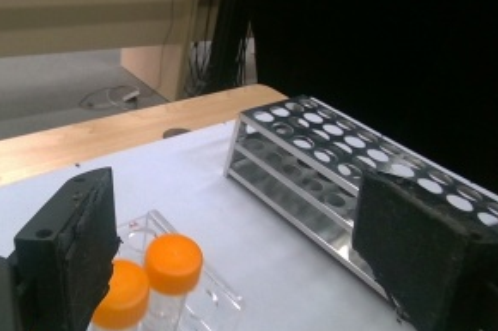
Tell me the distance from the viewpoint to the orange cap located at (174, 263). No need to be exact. 13 centimetres.
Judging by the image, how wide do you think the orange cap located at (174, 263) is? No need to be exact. Just about 2 centimetres.
